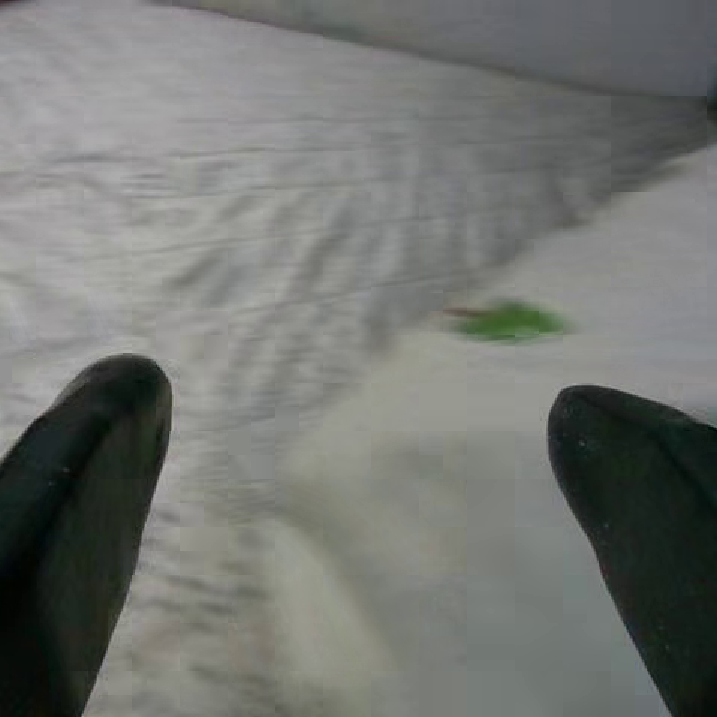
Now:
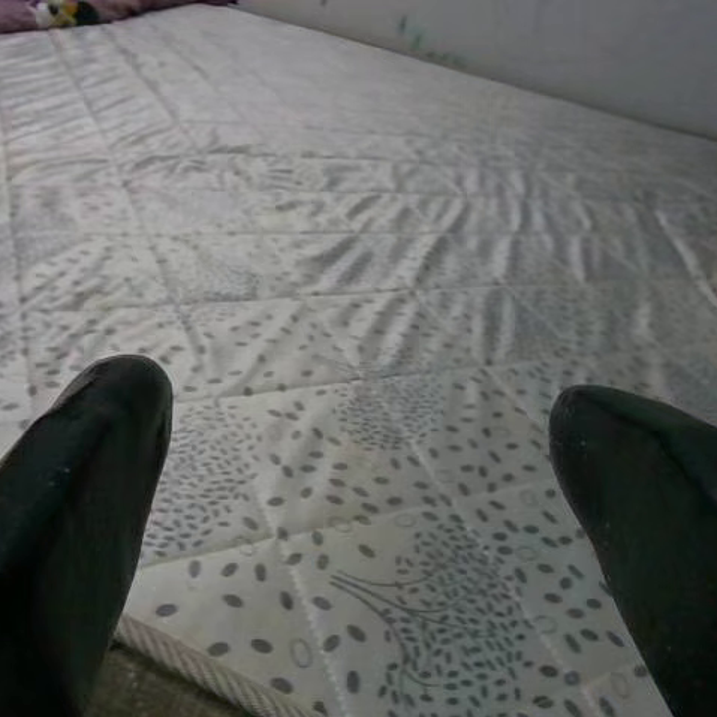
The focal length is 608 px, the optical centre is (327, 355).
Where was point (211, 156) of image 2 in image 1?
[63, 167]
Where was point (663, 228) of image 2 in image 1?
[571, 197]
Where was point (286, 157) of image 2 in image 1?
[153, 160]
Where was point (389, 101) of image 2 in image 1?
[278, 82]
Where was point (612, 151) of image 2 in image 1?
[517, 117]
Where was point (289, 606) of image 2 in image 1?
out of view
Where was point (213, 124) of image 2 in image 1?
[70, 129]
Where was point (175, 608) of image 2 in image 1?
out of view
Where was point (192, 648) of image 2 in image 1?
out of view
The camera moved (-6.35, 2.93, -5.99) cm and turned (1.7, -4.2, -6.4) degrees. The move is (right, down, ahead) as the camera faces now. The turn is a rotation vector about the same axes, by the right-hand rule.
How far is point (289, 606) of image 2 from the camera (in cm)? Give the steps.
Match in image 1: out of view, so can't triangulate
Depth by eye ≈ 25.8 cm
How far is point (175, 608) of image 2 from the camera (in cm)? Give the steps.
Match in image 1: out of view, so can't triangulate
Depth by eye ≈ 24.8 cm
